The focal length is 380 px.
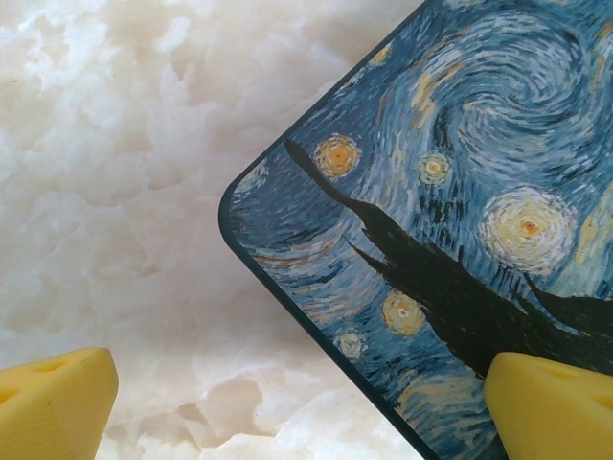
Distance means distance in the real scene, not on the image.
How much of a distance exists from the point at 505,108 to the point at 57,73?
0.238 m

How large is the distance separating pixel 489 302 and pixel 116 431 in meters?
0.172

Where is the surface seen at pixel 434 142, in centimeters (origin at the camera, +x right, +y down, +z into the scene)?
(4.0, -2.7, 11.2)

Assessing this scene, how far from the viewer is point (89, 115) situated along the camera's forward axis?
0.692ft

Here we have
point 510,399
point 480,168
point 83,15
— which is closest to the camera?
point 510,399

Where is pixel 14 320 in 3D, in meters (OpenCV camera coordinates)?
(-0.147, 0.045, 0.191)

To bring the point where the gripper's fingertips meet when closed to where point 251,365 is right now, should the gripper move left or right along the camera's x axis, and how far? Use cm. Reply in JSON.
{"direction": "left", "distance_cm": 2.3}

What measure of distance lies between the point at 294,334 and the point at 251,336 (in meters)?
0.020

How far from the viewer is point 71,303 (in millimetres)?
190

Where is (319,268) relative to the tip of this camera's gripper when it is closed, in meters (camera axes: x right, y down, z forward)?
(0.005, -0.024, 0.017)

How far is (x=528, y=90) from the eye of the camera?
0.364 feet

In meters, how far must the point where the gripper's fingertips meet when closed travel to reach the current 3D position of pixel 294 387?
0.083

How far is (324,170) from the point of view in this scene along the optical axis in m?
0.115

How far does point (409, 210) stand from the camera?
110mm

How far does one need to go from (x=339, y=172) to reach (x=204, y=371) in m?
0.117

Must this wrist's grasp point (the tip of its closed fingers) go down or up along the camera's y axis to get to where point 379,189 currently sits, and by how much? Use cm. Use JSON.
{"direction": "up", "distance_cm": 4.7}

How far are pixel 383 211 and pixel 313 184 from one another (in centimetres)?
2.2

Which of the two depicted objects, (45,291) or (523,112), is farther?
(45,291)

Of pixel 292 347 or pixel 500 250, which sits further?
pixel 292 347

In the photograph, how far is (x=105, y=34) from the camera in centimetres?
22.1

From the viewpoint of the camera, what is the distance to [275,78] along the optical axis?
0.660 feet

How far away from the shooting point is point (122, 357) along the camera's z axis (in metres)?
0.181

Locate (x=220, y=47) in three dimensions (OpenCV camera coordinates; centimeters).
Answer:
(-4.4, -10.4, 20.9)

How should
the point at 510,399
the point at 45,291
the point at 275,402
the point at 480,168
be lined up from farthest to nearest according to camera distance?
the point at 45,291
the point at 275,402
the point at 480,168
the point at 510,399

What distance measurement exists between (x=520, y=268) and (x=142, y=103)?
20.0cm

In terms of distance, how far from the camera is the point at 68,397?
0.251ft

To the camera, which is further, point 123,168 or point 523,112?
point 123,168
